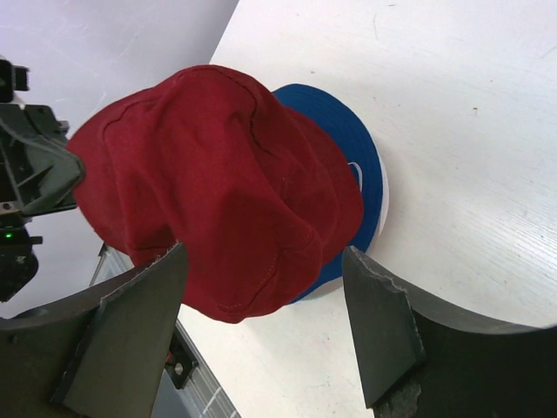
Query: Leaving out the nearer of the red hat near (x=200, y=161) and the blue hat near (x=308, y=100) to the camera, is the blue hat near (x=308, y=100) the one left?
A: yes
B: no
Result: A
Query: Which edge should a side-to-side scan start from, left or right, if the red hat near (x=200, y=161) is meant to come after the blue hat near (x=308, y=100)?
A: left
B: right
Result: B
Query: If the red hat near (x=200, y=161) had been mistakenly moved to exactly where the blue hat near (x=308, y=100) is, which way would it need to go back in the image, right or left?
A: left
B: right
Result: A
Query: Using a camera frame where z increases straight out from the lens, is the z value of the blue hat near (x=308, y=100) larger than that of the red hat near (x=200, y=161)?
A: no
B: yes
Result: B
